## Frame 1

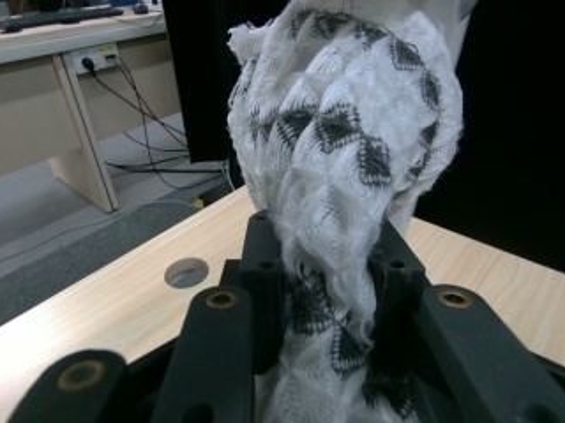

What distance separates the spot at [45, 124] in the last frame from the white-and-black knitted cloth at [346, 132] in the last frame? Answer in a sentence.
The Euclidean distance from the spot at [45, 124] in the last frame to the white-and-black knitted cloth at [346, 132] in the last frame measures 157.3 cm.
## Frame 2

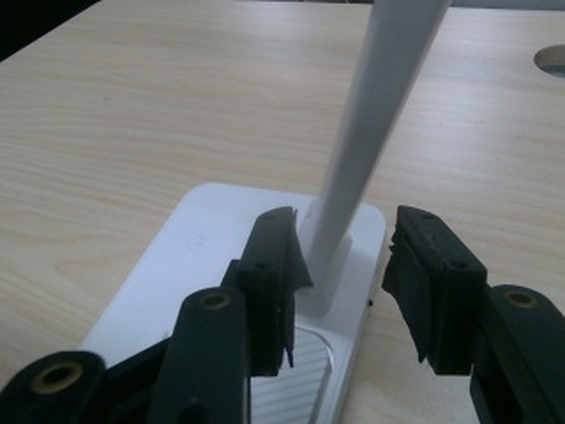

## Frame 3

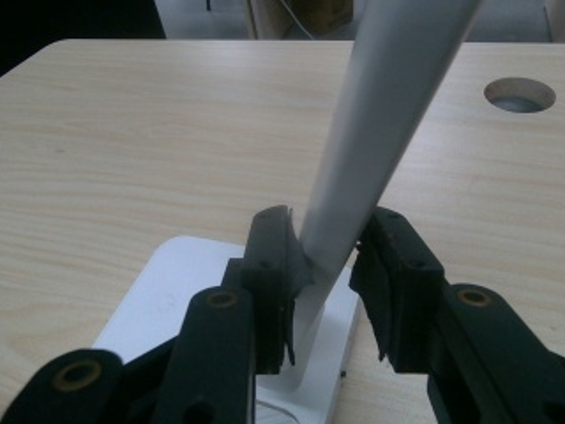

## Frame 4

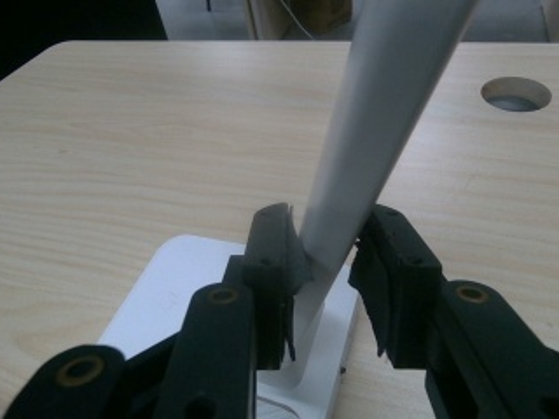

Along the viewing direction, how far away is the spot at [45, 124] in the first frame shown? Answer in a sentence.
In camera coordinates, the spot at [45, 124] in the first frame shown has a depth of 135.6 cm.
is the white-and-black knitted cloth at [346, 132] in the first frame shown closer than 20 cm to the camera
yes
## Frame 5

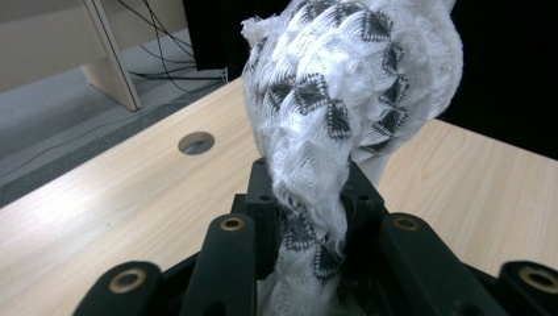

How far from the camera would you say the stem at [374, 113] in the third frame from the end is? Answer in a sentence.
The stem at [374, 113] in the third frame from the end appears at a camera distance of 6.0 cm.
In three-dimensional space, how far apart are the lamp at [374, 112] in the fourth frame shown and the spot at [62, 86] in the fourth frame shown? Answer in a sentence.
The Euclidean distance from the lamp at [374, 112] in the fourth frame shown to the spot at [62, 86] in the fourth frame shown measures 45.8 cm.
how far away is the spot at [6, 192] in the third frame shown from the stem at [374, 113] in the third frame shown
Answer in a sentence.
In the real scene, the stem at [374, 113] in the third frame shown and the spot at [6, 192] in the third frame shown are separated by 33.8 cm, point to point.
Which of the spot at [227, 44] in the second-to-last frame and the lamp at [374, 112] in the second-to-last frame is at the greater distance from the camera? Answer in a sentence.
Between the spot at [227, 44] in the second-to-last frame and the lamp at [374, 112] in the second-to-last frame, the object deeper in the scene is the spot at [227, 44] in the second-to-last frame.
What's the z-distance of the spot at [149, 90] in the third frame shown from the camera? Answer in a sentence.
In camera coordinates, the spot at [149, 90] in the third frame shown has a depth of 38.0 cm.
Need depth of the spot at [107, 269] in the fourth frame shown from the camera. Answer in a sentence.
The camera sees the spot at [107, 269] in the fourth frame shown at a depth of 24.0 cm.
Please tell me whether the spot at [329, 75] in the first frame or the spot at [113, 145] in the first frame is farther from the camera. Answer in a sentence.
Checking the spot at [329, 75] in the first frame against the spot at [113, 145] in the first frame, the farther from the camera turns out to be the spot at [113, 145] in the first frame.
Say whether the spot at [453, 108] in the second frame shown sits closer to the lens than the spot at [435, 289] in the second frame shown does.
no
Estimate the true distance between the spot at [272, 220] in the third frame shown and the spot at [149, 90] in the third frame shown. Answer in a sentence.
A straight line from the spot at [272, 220] in the third frame shown to the spot at [149, 90] in the third frame shown would be 33.3 cm long.
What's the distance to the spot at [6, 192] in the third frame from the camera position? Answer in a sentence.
From the lens, the spot at [6, 192] in the third frame is about 30.5 cm away.
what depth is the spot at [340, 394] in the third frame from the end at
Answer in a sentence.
The range from the camera to the spot at [340, 394] in the third frame from the end is 17.0 cm.
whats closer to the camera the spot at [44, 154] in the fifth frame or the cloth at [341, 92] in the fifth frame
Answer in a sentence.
Between the cloth at [341, 92] in the fifth frame and the spot at [44, 154] in the fifth frame, the nearer to the camera turns out to be the cloth at [341, 92] in the fifth frame.
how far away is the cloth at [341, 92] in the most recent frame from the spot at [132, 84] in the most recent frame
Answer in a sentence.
The estimated distance from the cloth at [341, 92] in the most recent frame to the spot at [132, 84] in the most recent frame is 171.2 cm.
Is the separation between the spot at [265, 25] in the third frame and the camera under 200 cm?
yes
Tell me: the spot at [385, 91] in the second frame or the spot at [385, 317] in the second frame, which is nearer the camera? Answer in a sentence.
Checking the spot at [385, 91] in the second frame against the spot at [385, 317] in the second frame, the one with less depth is the spot at [385, 91] in the second frame.
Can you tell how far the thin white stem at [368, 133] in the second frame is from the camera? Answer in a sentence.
The thin white stem at [368, 133] in the second frame is at a depth of 9.7 cm.
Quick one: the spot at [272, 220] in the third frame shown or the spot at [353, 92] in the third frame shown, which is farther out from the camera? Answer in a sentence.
Between the spot at [353, 92] in the third frame shown and the spot at [272, 220] in the third frame shown, the more distant from the lens is the spot at [272, 220] in the third frame shown.
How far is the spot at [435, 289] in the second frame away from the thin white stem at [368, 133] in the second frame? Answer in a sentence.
The direct distance between the spot at [435, 289] in the second frame and the thin white stem at [368, 133] in the second frame works out to 4.3 cm.
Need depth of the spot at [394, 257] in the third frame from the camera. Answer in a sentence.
The distance from the camera to the spot at [394, 257] in the third frame comes out to 7.9 cm.
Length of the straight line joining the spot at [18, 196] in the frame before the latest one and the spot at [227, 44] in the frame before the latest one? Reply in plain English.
Straight-line distance, the spot at [18, 196] in the frame before the latest one to the spot at [227, 44] in the frame before the latest one: 26.1 cm.
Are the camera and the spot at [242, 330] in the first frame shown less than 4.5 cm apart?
no
